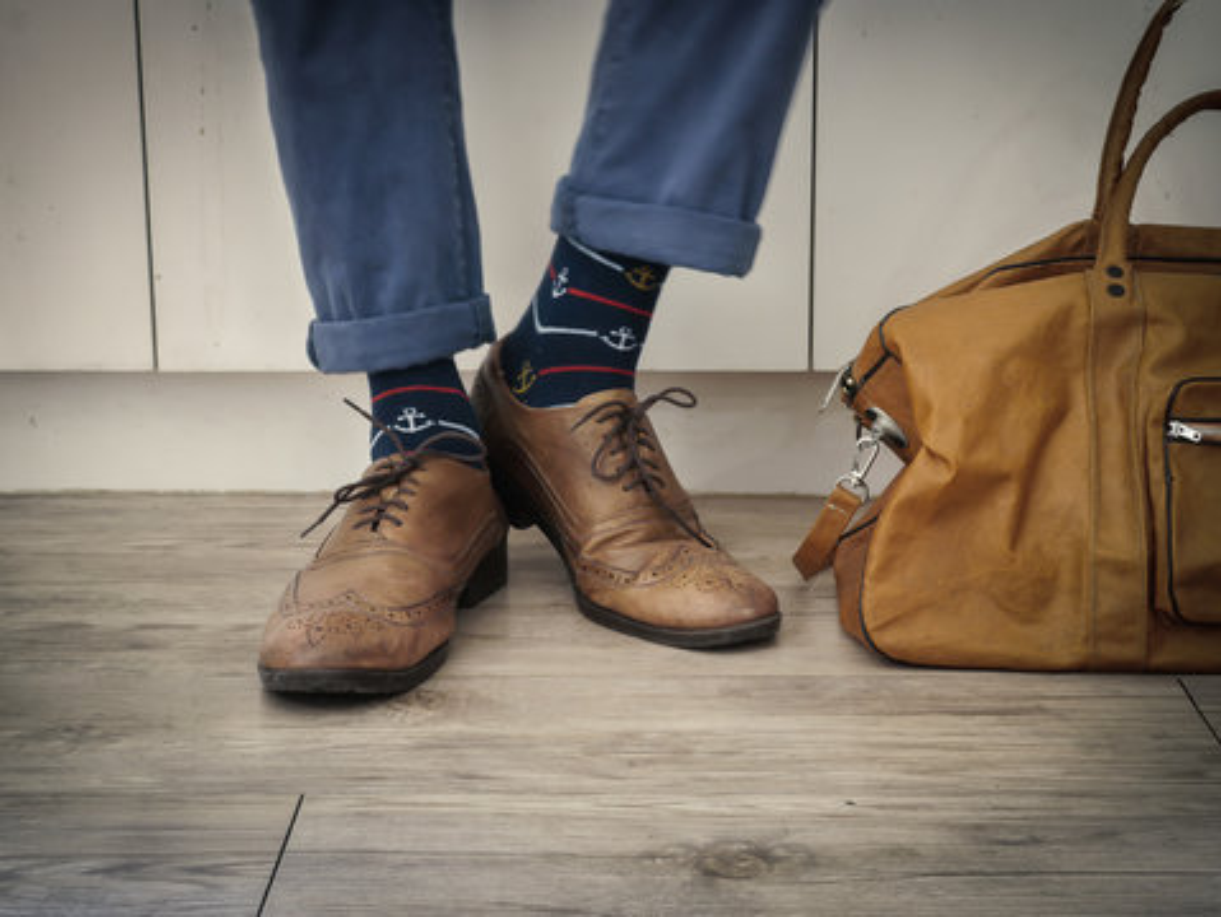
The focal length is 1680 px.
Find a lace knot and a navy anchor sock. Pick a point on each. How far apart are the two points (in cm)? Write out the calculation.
Lace knot: at (393, 475), depth ≈ 115.1 cm
Navy anchor sock: at (582, 327), depth ≈ 120.0 cm
Gap across the image ≈ 16.6 cm
Depth gap = 120.0 - 115.1 = 4.9 cm
Distance = sqrt(gap across the image^2 + depth gap^2) = sqrt(16.6^2 + 4.9^2) = 17.3 cm
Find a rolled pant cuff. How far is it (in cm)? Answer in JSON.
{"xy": [656, 233], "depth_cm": 113.3}
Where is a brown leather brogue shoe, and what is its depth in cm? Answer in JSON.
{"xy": [618, 515], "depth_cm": 117.4}
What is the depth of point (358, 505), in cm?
115.4
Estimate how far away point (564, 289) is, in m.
1.20
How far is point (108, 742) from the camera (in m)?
1.00
